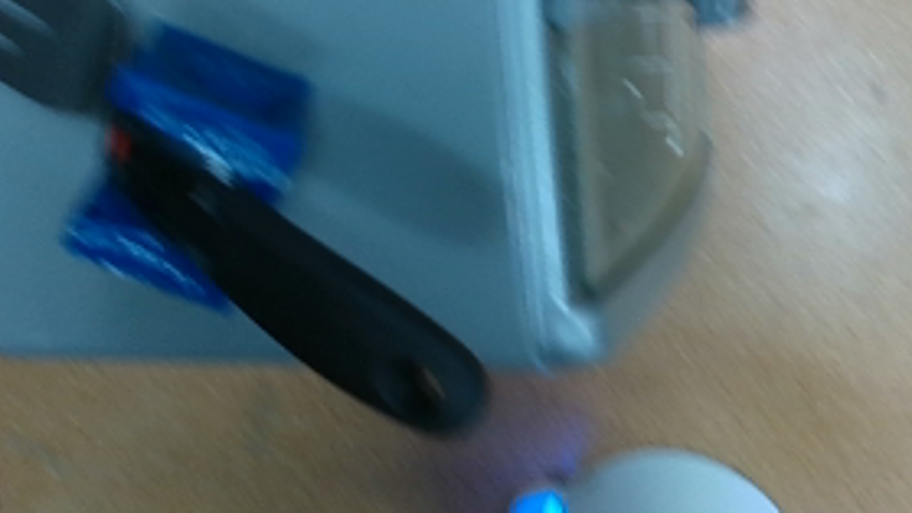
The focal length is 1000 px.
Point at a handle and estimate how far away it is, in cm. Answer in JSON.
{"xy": [344, 325], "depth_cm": 21.1}
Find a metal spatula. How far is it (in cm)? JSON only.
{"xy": [57, 31], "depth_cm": 27.2}
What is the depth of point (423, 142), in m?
0.265
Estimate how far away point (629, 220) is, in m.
0.317
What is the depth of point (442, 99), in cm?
26.1
